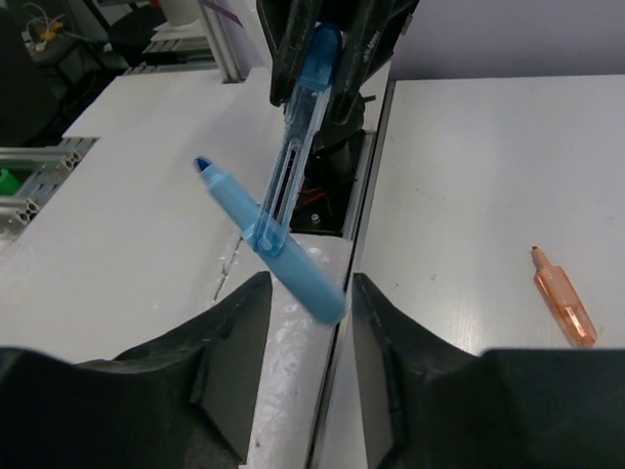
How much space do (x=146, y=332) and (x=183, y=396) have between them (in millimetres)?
447

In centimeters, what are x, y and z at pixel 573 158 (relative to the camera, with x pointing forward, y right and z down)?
(50.0, 33.5, -9.8)

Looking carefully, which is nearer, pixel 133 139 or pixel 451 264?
pixel 451 264

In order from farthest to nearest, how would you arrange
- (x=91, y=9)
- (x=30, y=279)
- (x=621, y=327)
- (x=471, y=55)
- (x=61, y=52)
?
(x=61, y=52), (x=91, y=9), (x=471, y=55), (x=30, y=279), (x=621, y=327)

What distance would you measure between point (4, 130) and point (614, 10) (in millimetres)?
1890

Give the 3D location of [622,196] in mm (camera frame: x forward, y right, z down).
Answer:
(450, 360, -45)

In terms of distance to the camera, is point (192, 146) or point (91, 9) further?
point (91, 9)

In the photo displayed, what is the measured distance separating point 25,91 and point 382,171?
170.6cm

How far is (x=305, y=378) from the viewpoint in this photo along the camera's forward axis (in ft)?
1.287

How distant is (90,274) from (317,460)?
38.2cm

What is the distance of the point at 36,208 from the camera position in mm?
644

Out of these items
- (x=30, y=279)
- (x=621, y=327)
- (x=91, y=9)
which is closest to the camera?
(x=621, y=327)

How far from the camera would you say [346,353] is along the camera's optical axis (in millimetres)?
402

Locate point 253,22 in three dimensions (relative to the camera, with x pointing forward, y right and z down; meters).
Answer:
(0.435, -0.064, -0.232)

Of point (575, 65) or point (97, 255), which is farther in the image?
point (575, 65)

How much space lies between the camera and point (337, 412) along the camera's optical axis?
36.9 cm

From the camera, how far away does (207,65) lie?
33.82 inches

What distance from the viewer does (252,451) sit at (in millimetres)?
361

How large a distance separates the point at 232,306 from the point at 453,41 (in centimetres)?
69.3

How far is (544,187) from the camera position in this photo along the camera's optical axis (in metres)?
0.479

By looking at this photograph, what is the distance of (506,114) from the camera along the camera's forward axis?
577 millimetres

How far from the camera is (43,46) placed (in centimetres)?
220.2

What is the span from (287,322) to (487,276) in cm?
21.8
